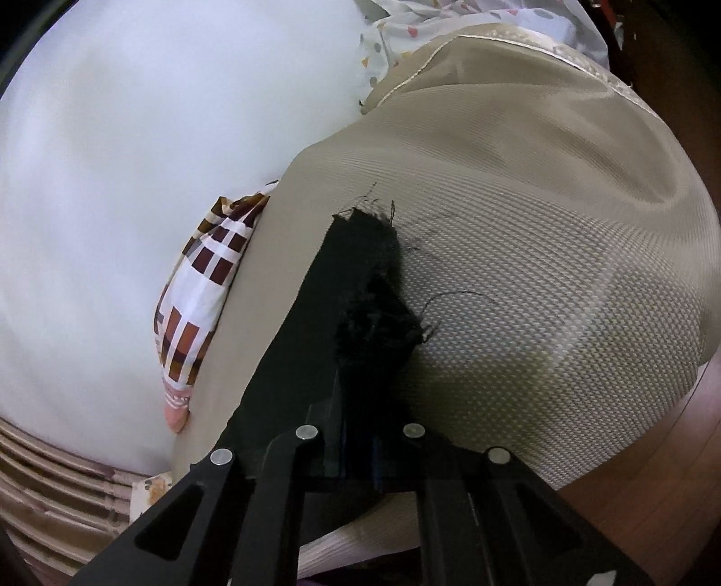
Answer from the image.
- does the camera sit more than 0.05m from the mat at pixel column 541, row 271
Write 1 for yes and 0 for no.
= 1
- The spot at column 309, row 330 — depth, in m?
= 0.203
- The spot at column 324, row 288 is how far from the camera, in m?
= 0.202
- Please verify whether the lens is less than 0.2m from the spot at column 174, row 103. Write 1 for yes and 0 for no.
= 0
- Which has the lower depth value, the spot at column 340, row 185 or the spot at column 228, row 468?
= spot at column 228, row 468
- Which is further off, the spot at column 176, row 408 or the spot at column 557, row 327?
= spot at column 176, row 408
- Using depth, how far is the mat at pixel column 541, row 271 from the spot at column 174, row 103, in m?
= 0.768
